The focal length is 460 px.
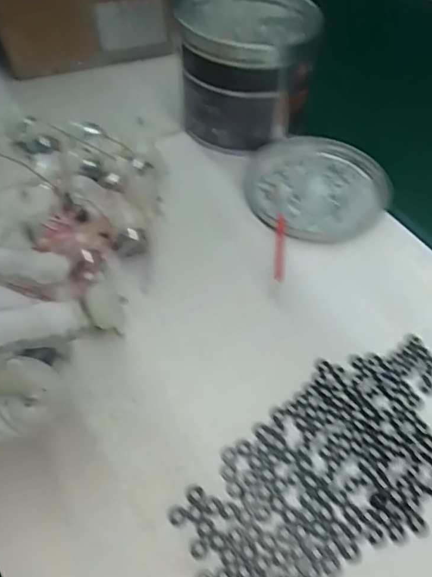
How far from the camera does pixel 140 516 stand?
26.2cm

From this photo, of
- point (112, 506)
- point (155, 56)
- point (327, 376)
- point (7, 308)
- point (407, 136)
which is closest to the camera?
point (7, 308)

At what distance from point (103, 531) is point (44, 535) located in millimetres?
33

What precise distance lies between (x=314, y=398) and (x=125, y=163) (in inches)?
10.06

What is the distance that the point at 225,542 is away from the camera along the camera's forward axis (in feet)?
0.82

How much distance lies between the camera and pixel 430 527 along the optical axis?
0.25 metres

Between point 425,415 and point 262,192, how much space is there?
239 millimetres

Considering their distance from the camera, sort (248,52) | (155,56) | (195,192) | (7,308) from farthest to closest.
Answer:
1. (155,56)
2. (195,192)
3. (248,52)
4. (7,308)

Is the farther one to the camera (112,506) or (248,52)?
(248,52)

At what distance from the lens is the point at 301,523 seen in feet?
0.84

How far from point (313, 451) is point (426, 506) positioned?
7.4cm

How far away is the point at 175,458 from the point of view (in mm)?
283

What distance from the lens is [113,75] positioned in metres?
0.58

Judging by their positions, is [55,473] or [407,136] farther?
[407,136]

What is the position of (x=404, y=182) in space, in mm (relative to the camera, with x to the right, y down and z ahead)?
(316, -176, 773)

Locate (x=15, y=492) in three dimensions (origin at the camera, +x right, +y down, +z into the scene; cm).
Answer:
(-11.9, 12.1, 27.4)

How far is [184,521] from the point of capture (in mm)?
259

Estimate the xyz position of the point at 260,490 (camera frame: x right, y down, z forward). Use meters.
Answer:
(0.027, 0.122, 0.269)

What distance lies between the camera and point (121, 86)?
0.60 meters

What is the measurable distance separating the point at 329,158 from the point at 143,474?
1.129ft

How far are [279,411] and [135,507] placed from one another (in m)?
0.11

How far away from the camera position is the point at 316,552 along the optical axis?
24.7cm

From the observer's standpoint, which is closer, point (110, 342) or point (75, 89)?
point (110, 342)
